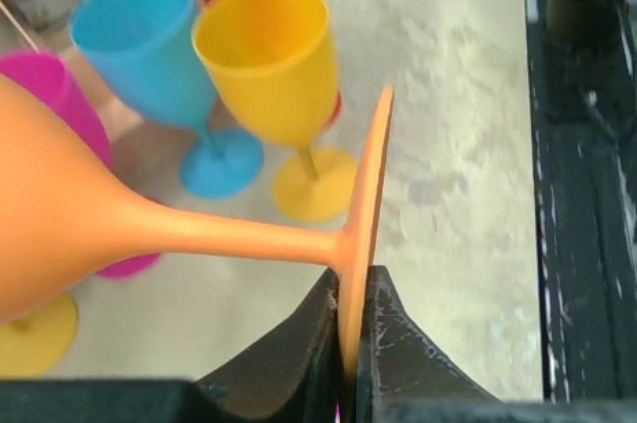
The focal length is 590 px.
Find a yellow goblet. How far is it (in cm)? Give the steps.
Pixel: (263, 39)
Edges: (241, 123), (338, 74)
Apparent size = √((338 − 241)² + (123 − 74)²) = 109 px
Real size ≈ 6.8 cm
Depth = focal length × real size / apparent size = 590 × 6.8 / 109 = 36.8 cm
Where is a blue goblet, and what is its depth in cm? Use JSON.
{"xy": [132, 18], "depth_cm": 41.1}
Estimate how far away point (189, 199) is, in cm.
49.2
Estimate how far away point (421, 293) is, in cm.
41.9
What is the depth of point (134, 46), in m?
0.416
